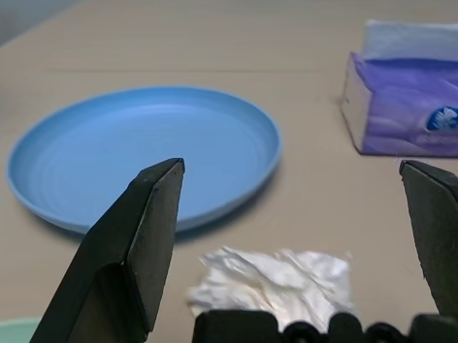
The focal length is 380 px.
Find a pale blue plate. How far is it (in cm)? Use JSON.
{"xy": [78, 158], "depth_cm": 28.4}
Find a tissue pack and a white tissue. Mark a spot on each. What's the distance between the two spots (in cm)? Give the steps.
Tissue pack: pixel (423, 95), depth ≈ 28.8 cm
White tissue: pixel (305, 286), depth ≈ 17.6 cm
Gap in the image plane ≈ 14.4 cm
Depth gap = 28.8 − 17.6 = 11.2 cm
Total distance = √(gap in the image plane² + depth gap²) = √(14.4² + 11.2²) = 18.2 cm
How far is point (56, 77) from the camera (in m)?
0.452
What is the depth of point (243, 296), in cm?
18.0
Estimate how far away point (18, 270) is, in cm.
20.2
